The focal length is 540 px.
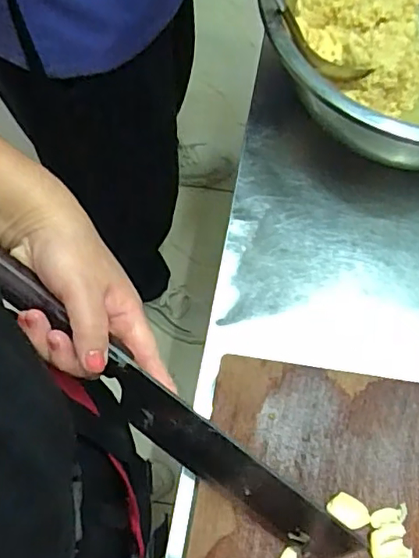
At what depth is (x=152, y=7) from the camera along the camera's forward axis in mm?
617

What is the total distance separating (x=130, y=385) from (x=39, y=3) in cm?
40.2

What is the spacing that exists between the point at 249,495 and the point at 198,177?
1.14m

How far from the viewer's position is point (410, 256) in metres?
0.54

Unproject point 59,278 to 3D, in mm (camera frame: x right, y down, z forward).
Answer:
(-95, 3, 362)

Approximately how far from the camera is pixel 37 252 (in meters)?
0.37

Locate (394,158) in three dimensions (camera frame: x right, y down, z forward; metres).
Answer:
(0.184, -0.115, 0.545)

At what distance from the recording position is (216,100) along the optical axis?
4.875 ft

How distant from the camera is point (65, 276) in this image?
359 millimetres

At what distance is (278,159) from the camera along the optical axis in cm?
58.7

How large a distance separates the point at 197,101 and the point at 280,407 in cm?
114.5

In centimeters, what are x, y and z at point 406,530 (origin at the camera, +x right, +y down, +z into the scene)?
(16.2, 20.6, 40.8)

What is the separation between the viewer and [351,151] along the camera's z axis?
0.57 m

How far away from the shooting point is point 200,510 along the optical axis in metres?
0.42

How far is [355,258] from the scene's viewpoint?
0.54 meters
